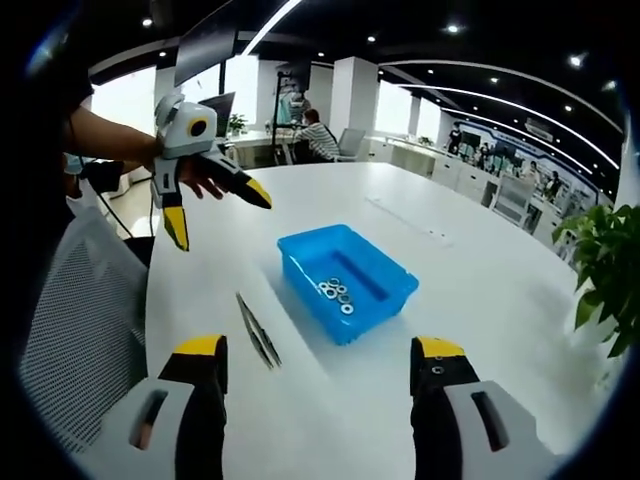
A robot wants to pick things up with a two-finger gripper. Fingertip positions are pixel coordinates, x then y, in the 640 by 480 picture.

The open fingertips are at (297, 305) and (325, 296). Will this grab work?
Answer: Yes

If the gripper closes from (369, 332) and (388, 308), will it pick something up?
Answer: No

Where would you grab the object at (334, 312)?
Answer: [[280, 289], [315, 277]]

